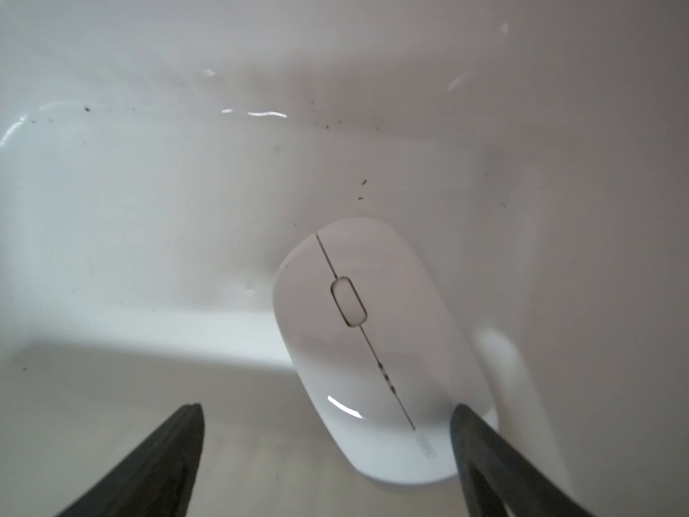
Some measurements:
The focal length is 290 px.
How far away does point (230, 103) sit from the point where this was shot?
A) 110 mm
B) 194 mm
A
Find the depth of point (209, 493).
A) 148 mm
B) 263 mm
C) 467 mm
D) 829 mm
A
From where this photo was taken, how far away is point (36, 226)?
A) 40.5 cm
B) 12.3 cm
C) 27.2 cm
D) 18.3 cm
B
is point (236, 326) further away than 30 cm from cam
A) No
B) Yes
A
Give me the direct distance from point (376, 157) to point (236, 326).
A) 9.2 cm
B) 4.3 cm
A
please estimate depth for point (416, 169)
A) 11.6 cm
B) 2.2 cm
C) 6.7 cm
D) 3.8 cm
A
